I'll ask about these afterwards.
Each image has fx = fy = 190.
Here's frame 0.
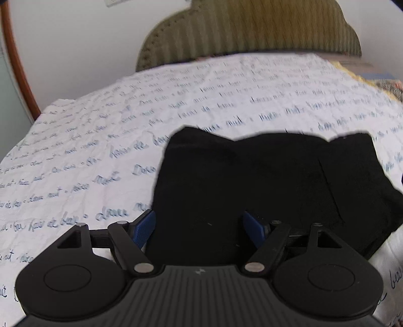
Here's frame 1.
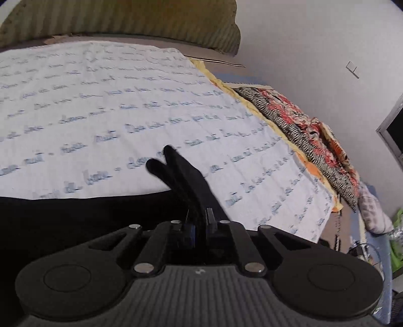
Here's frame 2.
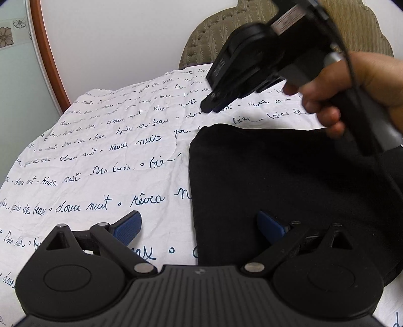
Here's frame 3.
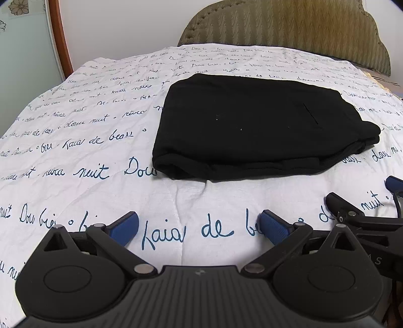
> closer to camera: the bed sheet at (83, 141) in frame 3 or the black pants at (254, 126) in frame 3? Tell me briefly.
The black pants, it seems.
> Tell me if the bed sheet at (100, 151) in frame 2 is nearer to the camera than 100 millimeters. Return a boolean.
false
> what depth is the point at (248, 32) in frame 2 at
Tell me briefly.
Approximately 108 millimeters.
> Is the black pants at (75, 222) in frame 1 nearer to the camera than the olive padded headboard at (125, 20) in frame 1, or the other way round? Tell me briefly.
It looks like the black pants is nearer.
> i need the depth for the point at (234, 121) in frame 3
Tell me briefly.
202 millimeters, roughly.
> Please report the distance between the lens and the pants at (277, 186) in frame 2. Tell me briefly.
Close to 162 millimeters.
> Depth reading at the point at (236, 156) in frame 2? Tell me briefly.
Around 197 millimeters.
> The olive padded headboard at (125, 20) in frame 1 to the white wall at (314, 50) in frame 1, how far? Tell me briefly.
That's roughly 1672 millimeters.
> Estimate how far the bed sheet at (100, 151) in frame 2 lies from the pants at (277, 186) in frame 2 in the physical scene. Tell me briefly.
About 283 millimeters, straight-line.
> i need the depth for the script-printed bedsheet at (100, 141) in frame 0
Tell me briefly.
Depth: 346 millimeters.
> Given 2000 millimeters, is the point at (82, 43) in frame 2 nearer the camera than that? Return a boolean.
true
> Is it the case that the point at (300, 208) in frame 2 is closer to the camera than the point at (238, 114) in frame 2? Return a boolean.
true
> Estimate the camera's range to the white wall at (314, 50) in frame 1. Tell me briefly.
Estimated at 1334 millimeters.
